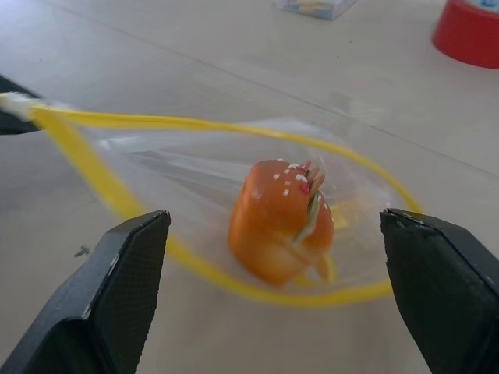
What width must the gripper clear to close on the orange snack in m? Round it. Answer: 0.05
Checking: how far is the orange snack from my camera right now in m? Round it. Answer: 0.13
